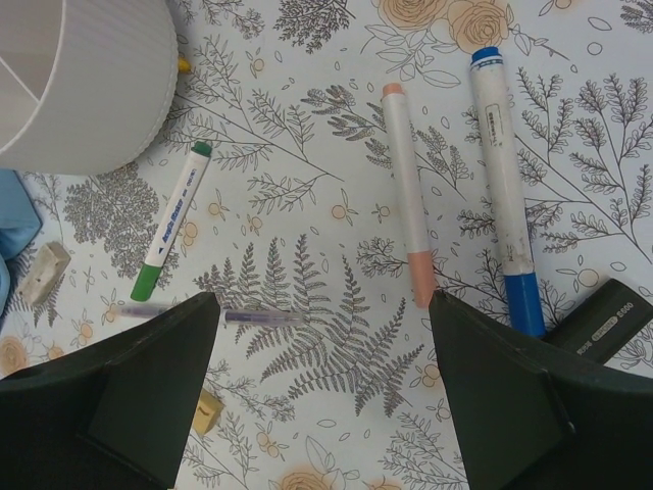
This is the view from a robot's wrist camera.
| depth reading for the point at <361, 324> | 238 mm |
| the point at <261, 199> depth from viewpoint | 256 mm |
| the point at <572, 167> z-depth | 196 mm |
| the point at <285, 305> vs the point at <595, 219> depth delta | 61 mm |
| distance camera to the point at <624, 211> | 190 mm |
